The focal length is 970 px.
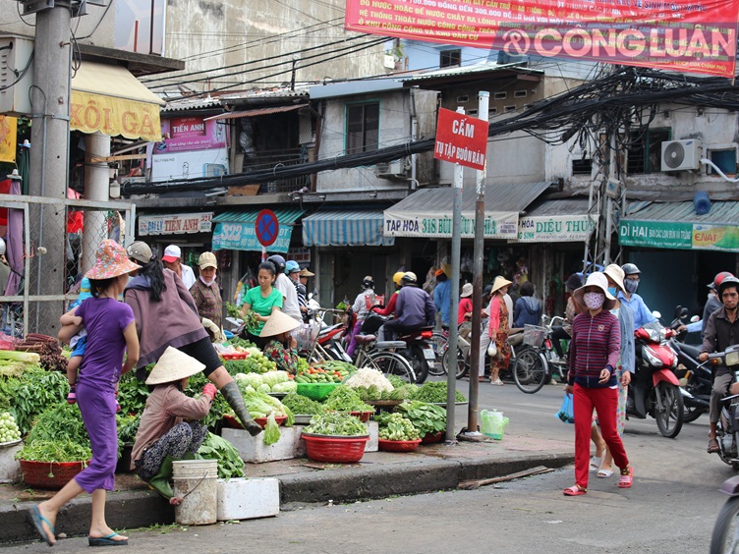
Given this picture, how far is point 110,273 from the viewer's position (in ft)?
19.9

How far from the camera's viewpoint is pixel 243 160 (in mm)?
31314

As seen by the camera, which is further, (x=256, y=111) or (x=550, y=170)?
(x=256, y=111)

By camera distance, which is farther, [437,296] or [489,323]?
[437,296]

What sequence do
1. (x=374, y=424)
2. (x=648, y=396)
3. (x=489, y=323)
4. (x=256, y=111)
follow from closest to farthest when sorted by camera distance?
1. (x=374, y=424)
2. (x=648, y=396)
3. (x=489, y=323)
4. (x=256, y=111)

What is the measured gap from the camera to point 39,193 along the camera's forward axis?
9.22 metres

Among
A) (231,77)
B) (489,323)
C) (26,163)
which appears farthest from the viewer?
(231,77)

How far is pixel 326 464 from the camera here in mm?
8107

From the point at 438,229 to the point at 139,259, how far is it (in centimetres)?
1726

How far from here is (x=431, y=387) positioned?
10.3m

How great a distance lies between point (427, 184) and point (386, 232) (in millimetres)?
2472

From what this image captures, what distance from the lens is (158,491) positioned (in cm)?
669

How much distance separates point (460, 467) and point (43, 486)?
3.60m

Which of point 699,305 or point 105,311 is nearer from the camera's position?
point 105,311

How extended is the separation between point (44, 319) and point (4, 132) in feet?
10.7

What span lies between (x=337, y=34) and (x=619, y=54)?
89.2ft

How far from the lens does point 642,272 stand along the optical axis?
881 inches

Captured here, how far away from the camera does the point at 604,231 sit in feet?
68.7

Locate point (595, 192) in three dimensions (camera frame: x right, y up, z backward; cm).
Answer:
(511, 192, -2204)

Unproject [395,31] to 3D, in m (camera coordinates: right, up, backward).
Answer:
(0.37, 3.51, -13.95)

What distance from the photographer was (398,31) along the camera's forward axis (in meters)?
14.0

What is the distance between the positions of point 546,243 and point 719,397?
14323 millimetres

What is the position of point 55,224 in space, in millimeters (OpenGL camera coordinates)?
(-2923, 489, -9078)
